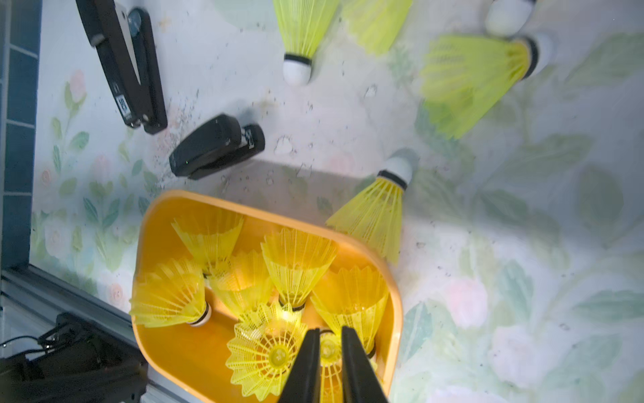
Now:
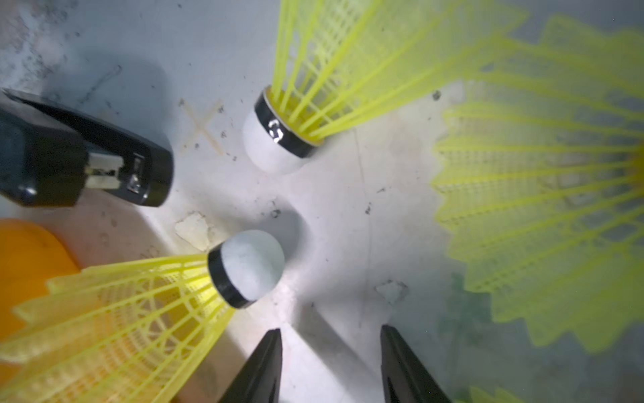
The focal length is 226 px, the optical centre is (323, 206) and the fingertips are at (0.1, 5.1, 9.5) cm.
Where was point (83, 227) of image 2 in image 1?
[234, 193]
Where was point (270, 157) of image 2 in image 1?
[296, 72]
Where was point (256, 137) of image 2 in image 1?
[289, 67]
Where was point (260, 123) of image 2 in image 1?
[288, 61]
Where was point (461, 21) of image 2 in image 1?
out of view
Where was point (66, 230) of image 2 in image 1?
[227, 200]
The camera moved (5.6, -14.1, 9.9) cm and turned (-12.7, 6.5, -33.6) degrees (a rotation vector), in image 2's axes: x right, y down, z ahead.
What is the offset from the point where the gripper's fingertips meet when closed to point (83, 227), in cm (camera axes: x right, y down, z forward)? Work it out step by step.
Same point in image 1: (234, 193)
Lens distortion: small
Without the rotation = (234, 193) rotated by (12.7, -6.5, 33.6) degrees = (238, 80)
Parallax in x = 238 - 83 = 155 px
Pixels from centre = 238 - 323 = -85 px
Depth = (focal length × move right - pixels from centre × move ahead) / parallax = (226 × 5.6 - (-85) × 9.9) / 155 = (1265.6 - (-841.5)) / 155 = 2107.1 / 155 = 13.6 cm
Right of the camera = (x - centre x) × depth / focal length = (83 - 323) × 13.6 / 226 = -14.4 cm
Down from the camera = (y - centre y) × depth / focal length = (227 - 206) × 13.6 / 226 = 1.3 cm
Offset = (right, down, depth) - fingertips = (-14.4, 1.3, 13.6) - (0.1, 5.1, 9.5) = (-14.5, -3.8, 4.1) cm
Is that point where the fingertips would close? no
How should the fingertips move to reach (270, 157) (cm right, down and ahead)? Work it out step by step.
Same point in image 1: (296, 72)
Lens distortion: small, but non-square pixels can throw off triangulation
Estimated depth ≈ 8.2 cm
Right of the camera = (x - centre x) × depth / focal length = (270 - 323) × 8.2 / 226 = -1.9 cm
Down from the camera = (y - centre y) × depth / focal length = (157 - 206) × 8.2 / 226 = -1.8 cm
Offset = (right, down, depth) - fingertips = (-1.9, -1.8, 8.2) - (0.1, 5.1, 9.5) = (-2.0, -6.9, -1.3) cm
Is that point where the fingertips would close? no
